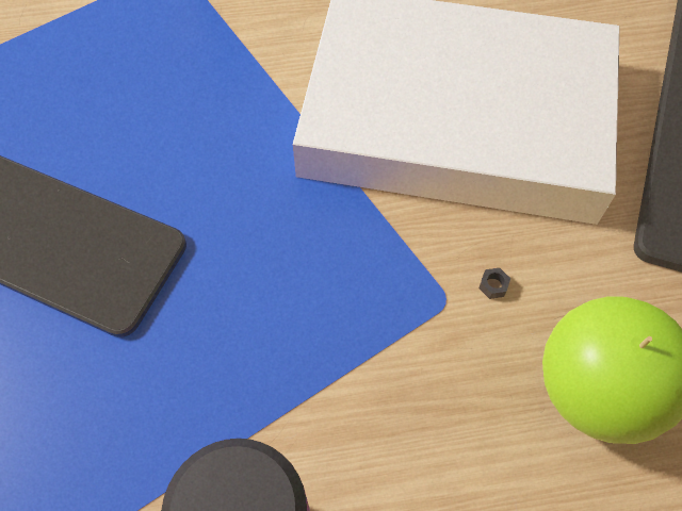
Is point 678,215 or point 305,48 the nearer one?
point 678,215

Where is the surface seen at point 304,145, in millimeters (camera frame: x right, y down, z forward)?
(-22, -67, 454)

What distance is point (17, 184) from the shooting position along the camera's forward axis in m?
0.476

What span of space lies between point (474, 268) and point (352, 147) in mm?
106

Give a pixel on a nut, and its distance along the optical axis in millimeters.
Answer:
[499, 277], 450 millimeters

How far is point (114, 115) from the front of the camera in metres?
0.511

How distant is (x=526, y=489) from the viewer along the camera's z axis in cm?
39.8

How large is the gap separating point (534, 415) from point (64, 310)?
27.8 cm

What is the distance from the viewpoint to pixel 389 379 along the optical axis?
1.398 ft

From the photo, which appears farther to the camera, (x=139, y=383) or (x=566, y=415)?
(x=139, y=383)

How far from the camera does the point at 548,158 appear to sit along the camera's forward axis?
449 millimetres

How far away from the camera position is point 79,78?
52.6 centimetres

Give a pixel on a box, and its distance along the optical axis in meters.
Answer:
(465, 106), 0.466 meters

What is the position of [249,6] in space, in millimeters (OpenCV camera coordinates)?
(-68, -187, 558)

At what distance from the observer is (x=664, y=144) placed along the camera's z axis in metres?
0.486

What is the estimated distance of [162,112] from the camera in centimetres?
51.2

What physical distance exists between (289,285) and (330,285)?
25 millimetres

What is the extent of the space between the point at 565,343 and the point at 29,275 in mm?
311

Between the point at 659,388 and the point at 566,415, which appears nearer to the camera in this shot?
the point at 659,388
